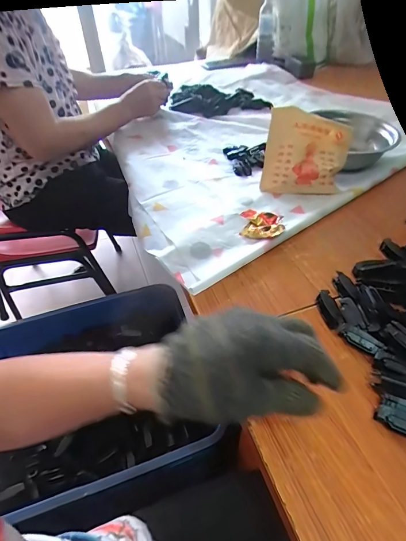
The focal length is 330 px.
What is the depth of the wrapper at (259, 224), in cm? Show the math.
Opposite edges: (240, 214), (281, 220)
Actual span ≈ 6.7 cm
Span in the image = √((281 − 240)² + (220 − 214)²) = 41 px
Distance = focal length × actual span ÷ span in the image = 330 × 6.7 ÷ 41 = 53.9 cm
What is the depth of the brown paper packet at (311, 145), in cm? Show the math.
Opposite edges: (265, 150), (349, 150)
Actual span ≈ 14.4 cm
Span in the image = 349 − 265 = 84 px
Distance = focal length × actual span ÷ span in the image = 330 × 14.4 ÷ 84 = 56.6 cm
